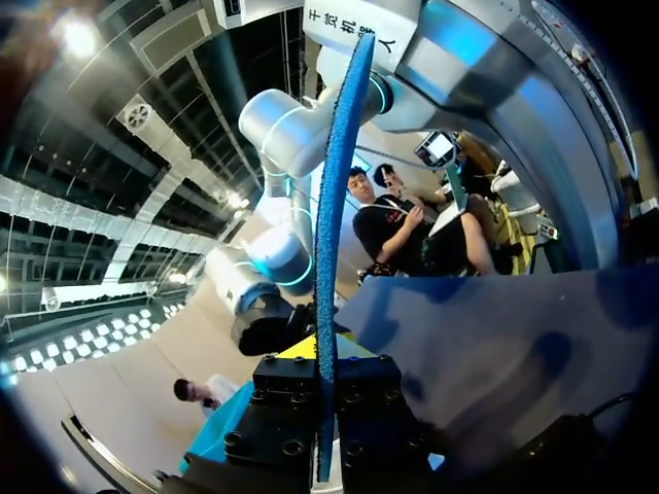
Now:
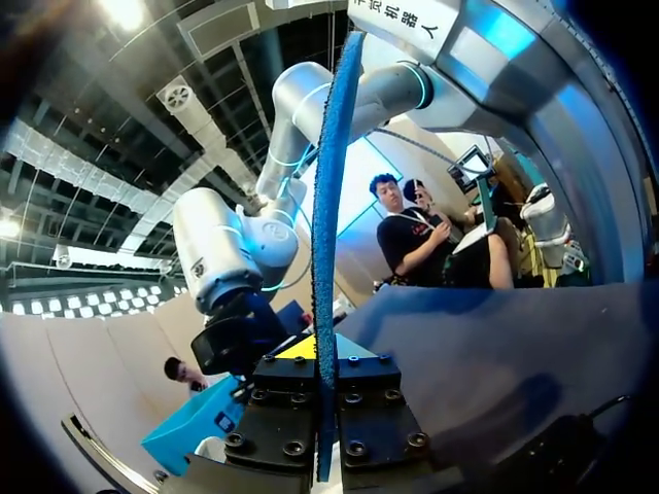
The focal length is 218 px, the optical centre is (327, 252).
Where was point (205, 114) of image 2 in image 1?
[166, 129]
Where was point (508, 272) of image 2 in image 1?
[484, 247]
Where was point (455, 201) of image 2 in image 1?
[425, 181]
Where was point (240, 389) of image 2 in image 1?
hidden
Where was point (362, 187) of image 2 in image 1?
hidden
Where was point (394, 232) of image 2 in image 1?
[370, 222]
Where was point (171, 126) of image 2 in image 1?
[134, 146]
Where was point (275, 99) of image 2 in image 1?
[243, 129]
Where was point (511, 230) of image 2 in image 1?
[483, 204]
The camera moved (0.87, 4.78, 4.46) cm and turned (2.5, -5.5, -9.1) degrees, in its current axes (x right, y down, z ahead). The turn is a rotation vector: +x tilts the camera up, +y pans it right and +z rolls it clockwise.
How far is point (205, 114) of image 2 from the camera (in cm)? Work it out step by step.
In image 1: (166, 129)
Lens distortion: too large to triangulate
Depth by eye ≈ 322.5 cm
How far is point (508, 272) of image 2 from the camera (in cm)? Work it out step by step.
In image 1: (484, 247)
Lens distortion: too large to triangulate
Depth by eye ≈ 76.2 cm
